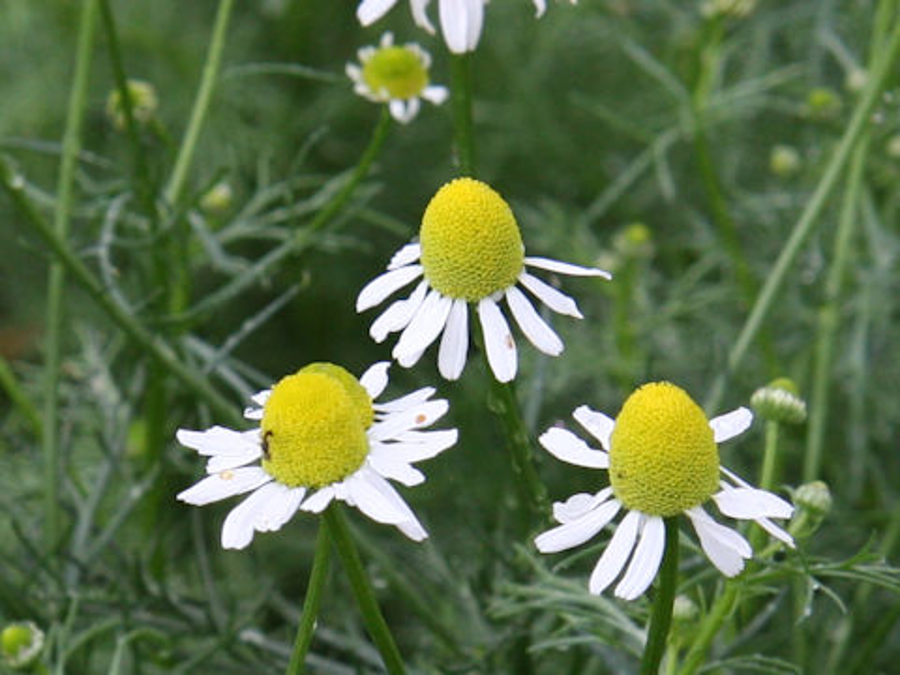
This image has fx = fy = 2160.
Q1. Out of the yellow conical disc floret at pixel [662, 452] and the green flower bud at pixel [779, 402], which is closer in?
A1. yellow conical disc floret

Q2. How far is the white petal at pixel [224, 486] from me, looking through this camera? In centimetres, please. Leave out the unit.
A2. 15.0

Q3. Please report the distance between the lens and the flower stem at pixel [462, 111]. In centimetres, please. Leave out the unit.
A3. 17.7

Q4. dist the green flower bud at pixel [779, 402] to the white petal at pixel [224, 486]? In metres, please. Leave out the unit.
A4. 0.050

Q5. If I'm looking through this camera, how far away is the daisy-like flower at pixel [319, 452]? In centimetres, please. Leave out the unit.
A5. 14.8

